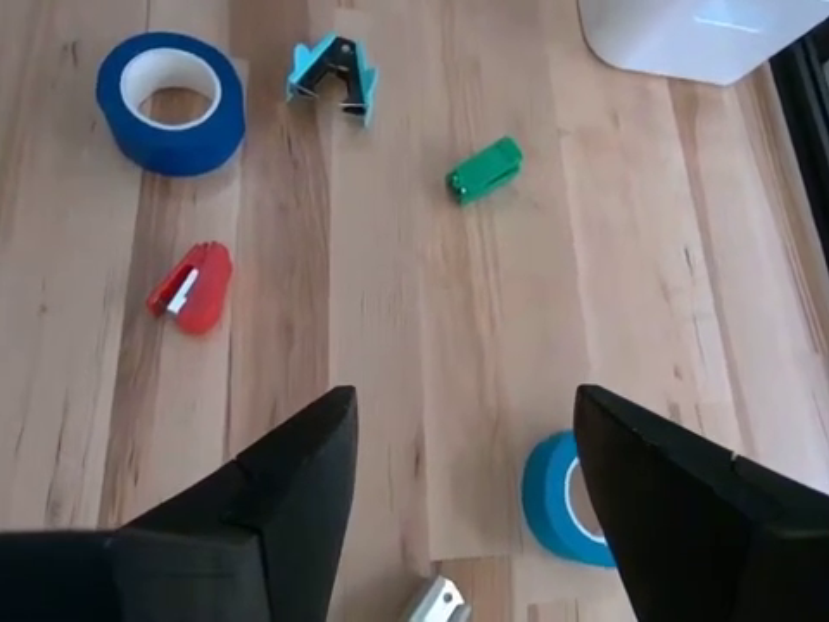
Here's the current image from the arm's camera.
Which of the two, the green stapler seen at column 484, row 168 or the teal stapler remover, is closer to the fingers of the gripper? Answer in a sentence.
Measured against the green stapler seen at column 484, row 168 and the teal stapler remover, the gripper tips sit closer to the green stapler.
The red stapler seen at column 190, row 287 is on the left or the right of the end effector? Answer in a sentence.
With the gripper as reference, the red stapler seen at column 190, row 287 sits to the left.
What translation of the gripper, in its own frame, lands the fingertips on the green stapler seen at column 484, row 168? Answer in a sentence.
In the gripper frame, the offset from the fingertips to the green stapler seen at column 484, row 168 is 2.1 cm to the right, 2.3 cm up and 20.1 cm forward.
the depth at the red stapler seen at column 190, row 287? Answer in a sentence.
Measured from the camera, the red stapler seen at column 190, row 287 is 23.6 cm away.
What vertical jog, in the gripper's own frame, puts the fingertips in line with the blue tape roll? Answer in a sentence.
In the wrist camera image, the vertical offset of the blue tape roll from the gripper's pointing line is 5.5 cm up.
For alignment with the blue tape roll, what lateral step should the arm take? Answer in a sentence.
For the fingers to line up with the blue tape roll, the hand should shift 13.5 cm to the left.
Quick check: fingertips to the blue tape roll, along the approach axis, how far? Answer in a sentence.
Moving straight along its axis, the tool tip reaches the level of the blue tape roll after 19.6 cm.
